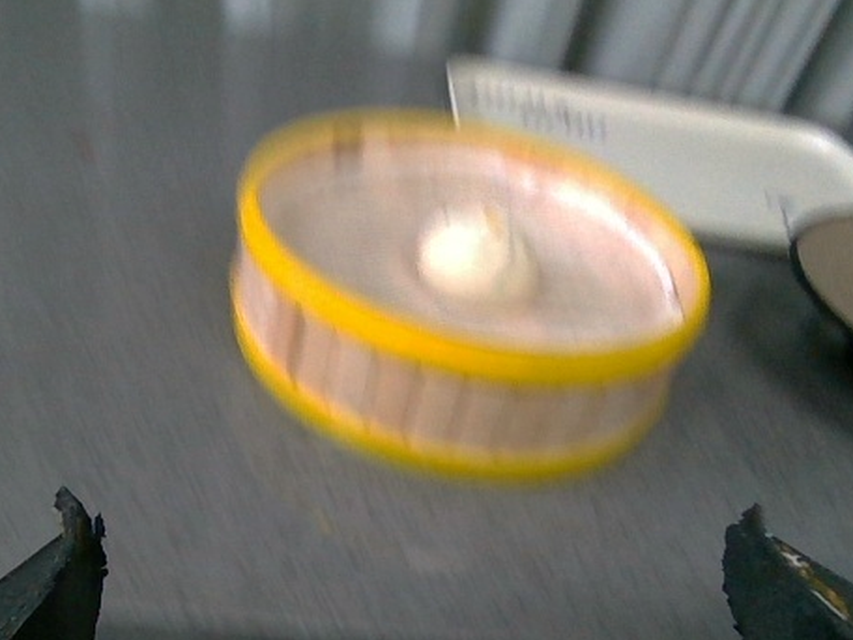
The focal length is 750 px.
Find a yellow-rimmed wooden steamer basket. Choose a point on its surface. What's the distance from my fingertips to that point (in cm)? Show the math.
Where the fingertips would meet: pixel (404, 551), depth ≈ 10.2 cm
Yellow-rimmed wooden steamer basket: pixel (462, 298), depth ≈ 34.5 cm
Forward = object depth − fingertip depth = 34.5 − 10.2 = 24.3 cm
Right of the fingertips ≈ 4.8 cm
Down from the fingertips ≈ -6.5 cm
Total distance = √(forward² + right² + down²) = √(24.3² + 4.8² + (-6.5)²) = 25.6 cm
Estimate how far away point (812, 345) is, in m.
0.422
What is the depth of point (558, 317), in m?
0.350
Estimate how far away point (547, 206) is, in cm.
41.7
